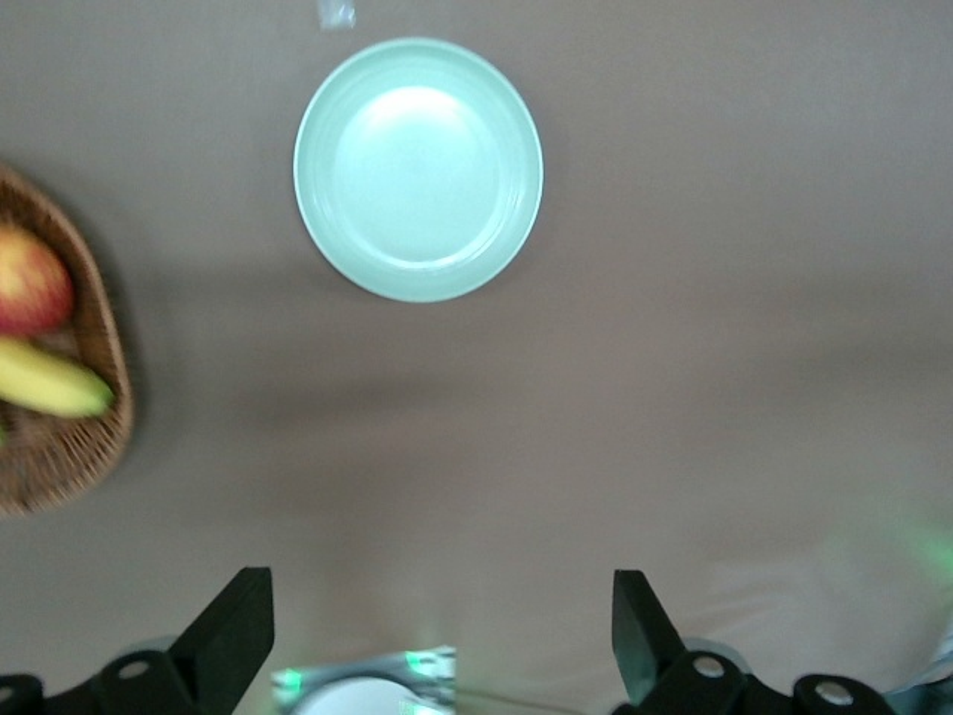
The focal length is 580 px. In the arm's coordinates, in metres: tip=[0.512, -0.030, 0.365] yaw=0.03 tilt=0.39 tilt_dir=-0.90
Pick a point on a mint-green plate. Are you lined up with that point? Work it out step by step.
Mint-green plate: at (419, 155)
Where the gripper would land: (367, 282)
Gap right in the image ≈ 0.051 m
Gap up in the image ≈ 0.098 m
Image right, in the arm's axes = (cos(yaw), sin(yaw)) = (cos(0.03), sin(0.03)) = (1.000, 0.030)
Image up, in the arm's axes = (-sin(yaw), cos(yaw)) = (-0.030, 1.000)
Move = gap right * image right + gap up * image up = 0.051 * (1.000, 0.030) + 0.098 * (-0.030, 1.000) = (0.048, 0.100) m
New position = tip + move = (0.512, -0.030) + (0.048, 0.100) = (0.560, 0.070) m
Length of the move = sqrt(0.048^2 + 0.100^2) = 0.111 m
Lined up (within 0.02 m)? 0.111 >= 0.02, so no
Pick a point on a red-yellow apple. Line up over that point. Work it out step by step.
Red-yellow apple: at (34, 279)
Where the gripper would land: (367, 282)
Gap right in the image ≈ -0.221 m
Gap up in the image ≈ 0.031 m
Image right, in the arm's axes = (cos(yaw), sin(yaw)) = (cos(0.03), sin(0.03)) = (1.000, 0.030)
Image up, in the arm's axes = (-sin(yaw), cos(yaw)) = (-0.030, 1.000)
Move = gap right * image right + gap up * image up = -0.221 * (1.000, 0.030) + 0.031 * (-0.030, 1.000) = (-0.222, 0.024) m
New position = tip + move = (0.512, -0.030) + (-0.222, 0.024) = (0.290, -0.006) m
Length of the move = sqrt((-0.222)^2 + 0.024^2) = 0.223 m
Lined up to begin with (within 0.02 m)? 0.223 >= 0.02, so no
